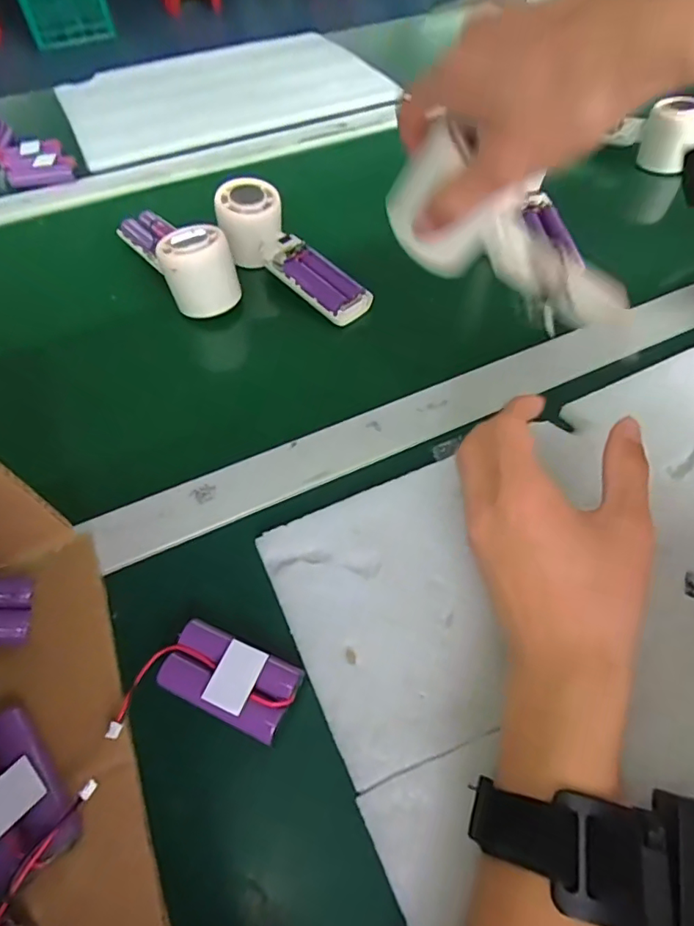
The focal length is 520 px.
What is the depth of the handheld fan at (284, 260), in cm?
45.5
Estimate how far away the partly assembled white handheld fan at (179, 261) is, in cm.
45.5
